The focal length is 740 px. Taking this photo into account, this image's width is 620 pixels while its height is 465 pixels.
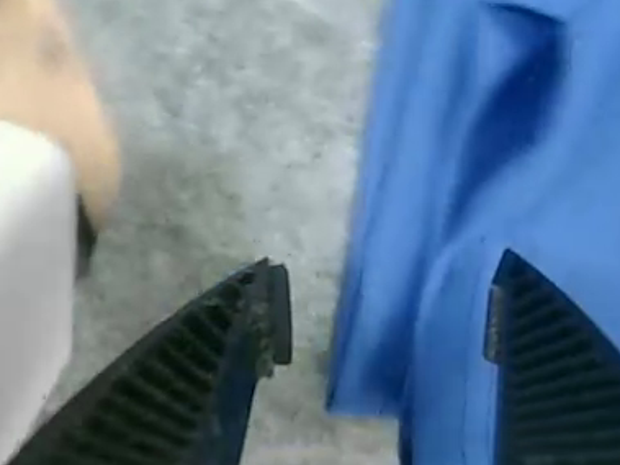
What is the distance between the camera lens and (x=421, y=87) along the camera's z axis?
0.126 m

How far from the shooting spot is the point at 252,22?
122 mm

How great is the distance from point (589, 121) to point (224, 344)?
0.072 metres

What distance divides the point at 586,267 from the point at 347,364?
5.1cm

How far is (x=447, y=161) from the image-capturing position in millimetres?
132

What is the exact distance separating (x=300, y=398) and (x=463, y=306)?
1.69 inches

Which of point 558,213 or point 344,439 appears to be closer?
point 558,213

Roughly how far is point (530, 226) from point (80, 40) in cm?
8.7

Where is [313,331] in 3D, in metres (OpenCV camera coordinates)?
(0.001, 0.020, 0.155)

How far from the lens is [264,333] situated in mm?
124

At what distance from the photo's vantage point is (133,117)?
132 millimetres

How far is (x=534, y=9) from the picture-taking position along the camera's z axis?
0.385ft

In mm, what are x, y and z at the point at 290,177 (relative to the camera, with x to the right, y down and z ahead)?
(-4, -10, 137)

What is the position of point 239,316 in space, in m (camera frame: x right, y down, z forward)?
(-0.011, 0.013, 0.115)

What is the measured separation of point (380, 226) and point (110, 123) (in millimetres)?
53

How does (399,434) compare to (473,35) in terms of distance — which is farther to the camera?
(399,434)

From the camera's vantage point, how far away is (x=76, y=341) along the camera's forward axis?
0.526 feet

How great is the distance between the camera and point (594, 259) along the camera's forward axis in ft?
0.466

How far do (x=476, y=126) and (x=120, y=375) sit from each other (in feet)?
0.235

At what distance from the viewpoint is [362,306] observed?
14.8 centimetres

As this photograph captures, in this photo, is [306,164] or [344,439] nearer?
[306,164]
